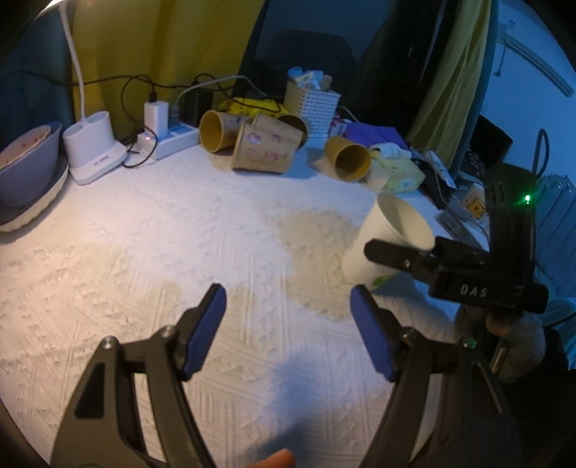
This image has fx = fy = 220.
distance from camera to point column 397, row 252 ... 0.151 m
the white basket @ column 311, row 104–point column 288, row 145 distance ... 0.196 m
